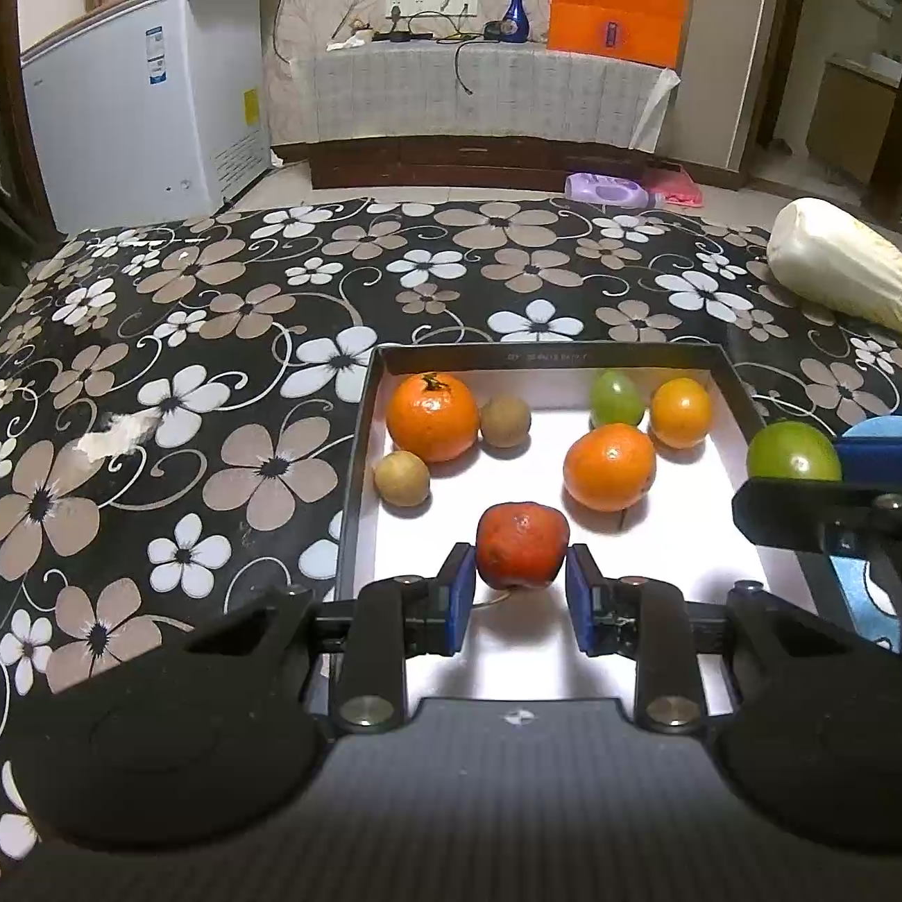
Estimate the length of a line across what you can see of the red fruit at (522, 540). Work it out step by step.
True size ≈ 2.6 cm
Edges: (522, 502), (522, 587)
Apparent size = 587 - 502 = 85 px
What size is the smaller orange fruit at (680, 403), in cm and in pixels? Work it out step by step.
True size ≈ 3.5 cm
Edges: (680, 377), (680, 448)
Apparent size = 448 - 377 = 71 px
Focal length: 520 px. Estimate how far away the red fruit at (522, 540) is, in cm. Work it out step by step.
Distance = focal length · true size / apparent size = 520 · 2.6 / 85 = 15.9 cm
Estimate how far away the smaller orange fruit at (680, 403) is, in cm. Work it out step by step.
Distance = focal length · true size / apparent size = 520 · 3.5 / 71 = 25.6 cm
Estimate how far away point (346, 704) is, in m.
0.061
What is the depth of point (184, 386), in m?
0.268
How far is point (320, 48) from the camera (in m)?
1.493
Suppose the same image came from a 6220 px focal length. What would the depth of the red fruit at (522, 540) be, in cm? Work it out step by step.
Distance = focal length · true size / apparent size = 6220 · 2.6 / 85 = 190.3 cm
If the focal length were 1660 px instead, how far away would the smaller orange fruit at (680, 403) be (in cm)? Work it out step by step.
Distance = focal length · true size / apparent size = 1660 · 3.5 / 71 = 81.8 cm
